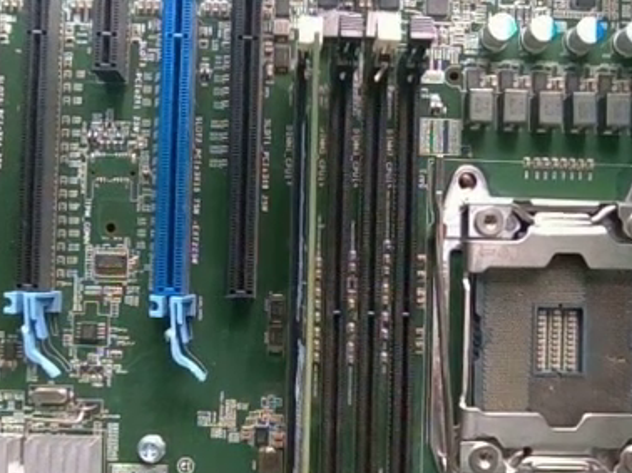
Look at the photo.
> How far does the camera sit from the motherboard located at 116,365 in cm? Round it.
19 cm, roughly.
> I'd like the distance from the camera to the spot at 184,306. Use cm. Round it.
The camera is 19 cm from the spot at 184,306.
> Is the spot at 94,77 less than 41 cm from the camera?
yes
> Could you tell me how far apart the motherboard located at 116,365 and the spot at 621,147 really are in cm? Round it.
My estimate is 17 cm.
